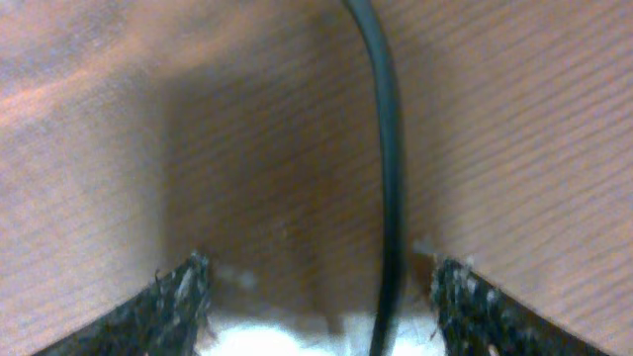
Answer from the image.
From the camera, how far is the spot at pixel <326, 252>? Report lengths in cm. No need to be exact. Depth: 10 centimetres.
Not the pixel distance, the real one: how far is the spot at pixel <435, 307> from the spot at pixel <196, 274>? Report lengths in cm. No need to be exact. Close to 7 centimetres.
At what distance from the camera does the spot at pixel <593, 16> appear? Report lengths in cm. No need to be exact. It's roughly 10 centimetres from the lens.
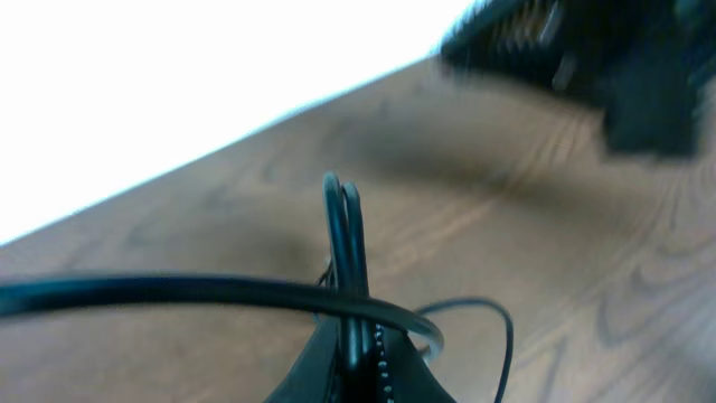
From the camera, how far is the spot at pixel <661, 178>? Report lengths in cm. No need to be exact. Depth: 58 centimetres.
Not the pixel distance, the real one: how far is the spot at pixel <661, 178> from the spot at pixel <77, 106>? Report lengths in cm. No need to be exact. Close to 85 centimetres.
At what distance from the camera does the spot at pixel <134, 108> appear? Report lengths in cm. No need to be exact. It's roughly 48 centimetres from the lens.
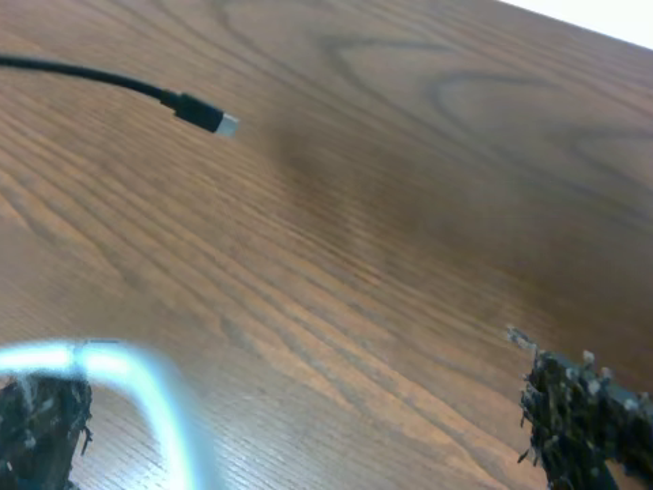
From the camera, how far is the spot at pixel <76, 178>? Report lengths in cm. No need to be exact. Depth: 33 centimetres.
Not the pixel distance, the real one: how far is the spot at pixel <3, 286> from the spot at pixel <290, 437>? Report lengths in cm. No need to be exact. Close to 24 centimetres.
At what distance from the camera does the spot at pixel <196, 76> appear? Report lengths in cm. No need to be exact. It's roughly 36 centimetres from the lens.
